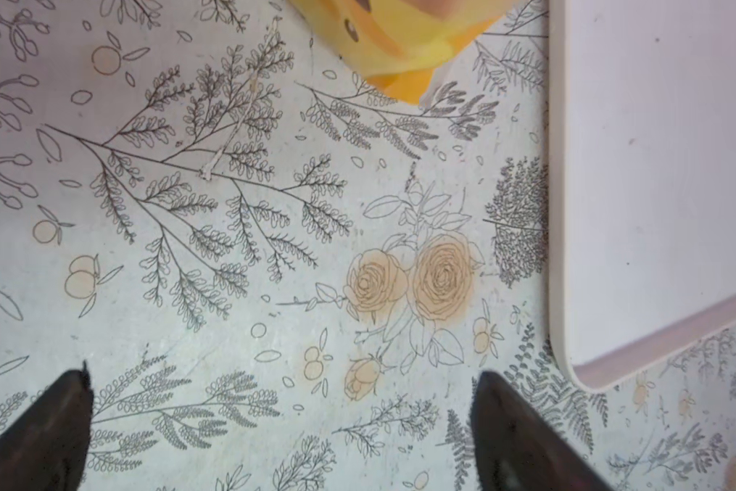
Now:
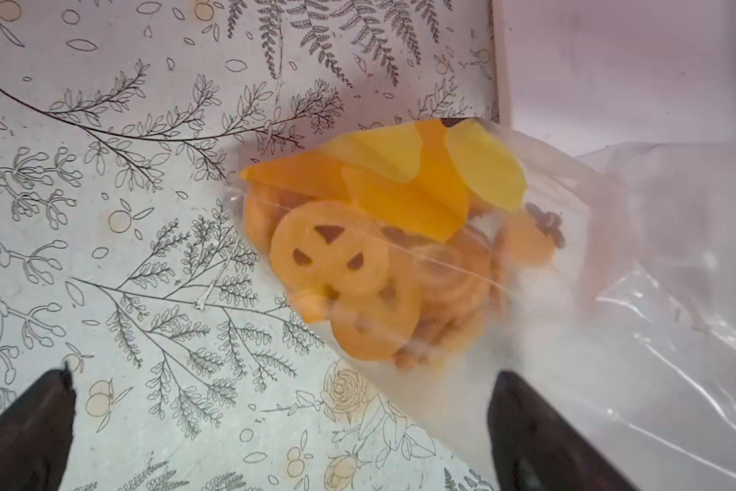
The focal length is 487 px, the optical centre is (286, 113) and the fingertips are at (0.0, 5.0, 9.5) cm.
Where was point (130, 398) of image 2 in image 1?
[121, 279]
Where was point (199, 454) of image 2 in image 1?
[203, 349]
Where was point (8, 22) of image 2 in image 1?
out of view
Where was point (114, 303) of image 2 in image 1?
[99, 162]
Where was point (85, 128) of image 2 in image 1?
out of view
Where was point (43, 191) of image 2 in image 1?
[5, 9]
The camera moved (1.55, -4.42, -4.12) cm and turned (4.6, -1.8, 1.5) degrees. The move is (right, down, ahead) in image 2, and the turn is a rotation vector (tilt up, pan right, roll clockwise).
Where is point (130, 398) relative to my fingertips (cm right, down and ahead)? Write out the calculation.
Match in image 1: (121, 279)
Lens distortion: small, but non-square pixels can throw off triangulation
Depth by eye ≈ 20.3 cm
Right of the camera ≈ -6.5 cm
Down from the camera ≈ 11.1 cm
From the fingertips = (right, down, depth) − fingertips = (-6.5, 11.1, 20.3) − (0.0, 5.0, 9.5) = (-6.5, 6.1, 10.8) cm
If I closed now, would that point be between the fingertips? no
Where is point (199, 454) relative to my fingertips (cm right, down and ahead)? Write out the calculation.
Match in image 1: (203, 349)
Lens distortion: small, but non-square pixels can throw off triangulation
Depth by eye ≈ 21.4 cm
Right of the camera ≈ -3.8 cm
Down from the camera ≈ 14.0 cm
From the fingertips = (right, down, depth) − fingertips = (-3.8, 14.0, 21.4) − (0.0, 5.0, 9.5) = (-3.8, 9.0, 11.9) cm
If I closed now, would that point be between the fingertips? no
